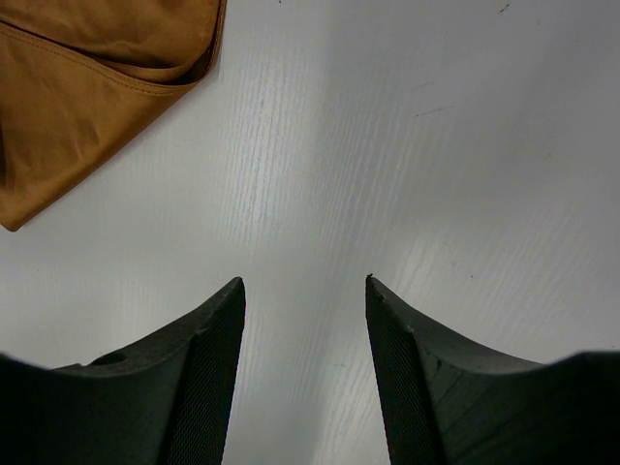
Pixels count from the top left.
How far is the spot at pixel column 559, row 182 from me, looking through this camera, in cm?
19.0

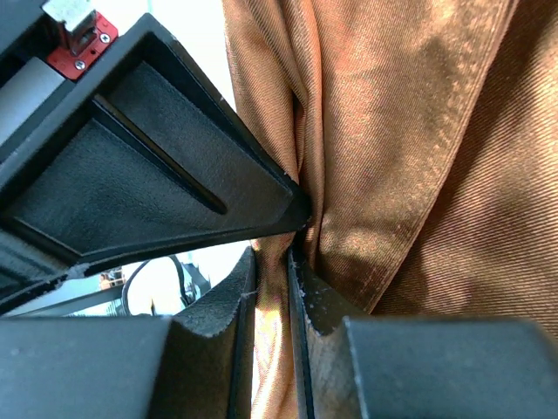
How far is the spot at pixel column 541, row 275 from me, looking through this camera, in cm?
7.0

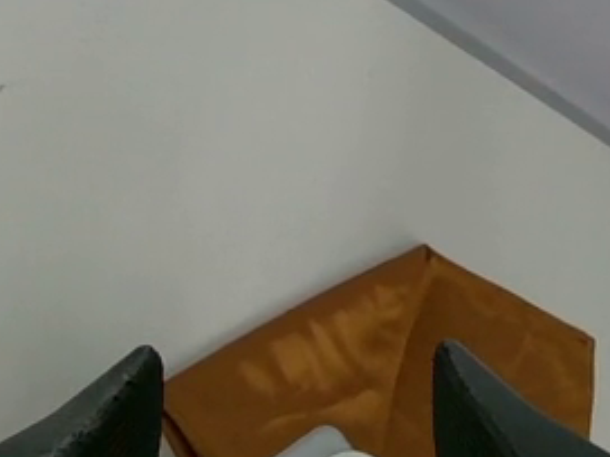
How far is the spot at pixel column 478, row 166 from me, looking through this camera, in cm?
63.8

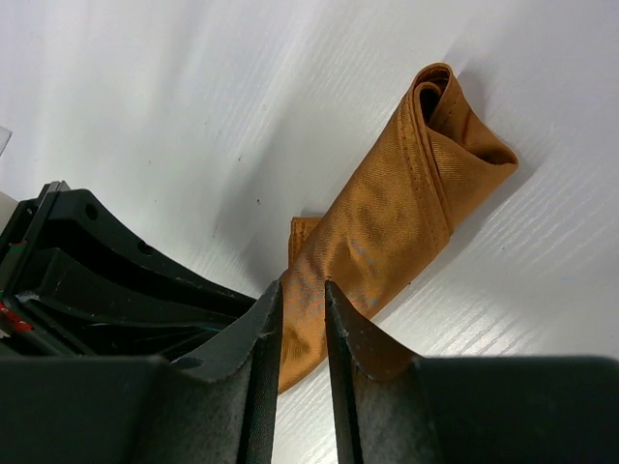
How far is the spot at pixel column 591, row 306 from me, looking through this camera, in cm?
13.6

